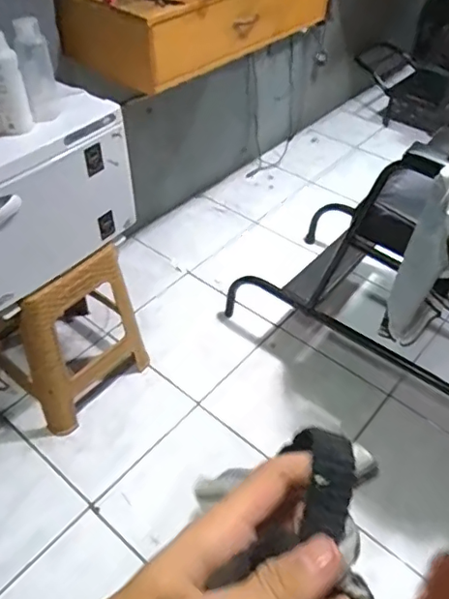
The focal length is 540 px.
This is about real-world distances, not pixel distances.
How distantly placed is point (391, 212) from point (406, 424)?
671 mm

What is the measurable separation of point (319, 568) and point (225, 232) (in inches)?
77.03

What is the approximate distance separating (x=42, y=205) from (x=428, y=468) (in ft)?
4.046

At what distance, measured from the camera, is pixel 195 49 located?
1.390 meters

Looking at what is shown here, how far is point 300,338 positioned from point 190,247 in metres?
0.570

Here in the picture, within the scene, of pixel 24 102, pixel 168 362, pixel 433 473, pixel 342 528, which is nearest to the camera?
pixel 342 528

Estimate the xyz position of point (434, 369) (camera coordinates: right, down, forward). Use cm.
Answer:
(64.5, 21.4, 170.7)

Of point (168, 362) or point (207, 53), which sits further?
point (168, 362)

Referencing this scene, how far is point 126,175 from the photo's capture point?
4.279 ft

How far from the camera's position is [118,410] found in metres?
1.590

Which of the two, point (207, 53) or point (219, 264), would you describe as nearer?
point (207, 53)

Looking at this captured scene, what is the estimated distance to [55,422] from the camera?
57.27 inches

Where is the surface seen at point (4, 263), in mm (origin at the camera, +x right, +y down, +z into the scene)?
(-461, -75, 1124)

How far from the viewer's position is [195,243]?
6.845ft

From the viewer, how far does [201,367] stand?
66.80 inches

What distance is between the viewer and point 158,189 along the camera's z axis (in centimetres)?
233.3

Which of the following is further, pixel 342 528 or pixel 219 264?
pixel 219 264

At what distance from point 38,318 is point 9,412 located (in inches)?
15.14

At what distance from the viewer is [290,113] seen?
239.1cm

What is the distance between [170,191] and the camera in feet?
7.808

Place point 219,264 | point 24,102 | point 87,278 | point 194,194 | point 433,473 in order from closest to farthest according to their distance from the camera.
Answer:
point 24,102
point 87,278
point 433,473
point 219,264
point 194,194

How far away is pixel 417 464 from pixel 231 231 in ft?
3.452

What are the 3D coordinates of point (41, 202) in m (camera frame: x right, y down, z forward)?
(-0.386, -0.204, 1.127)
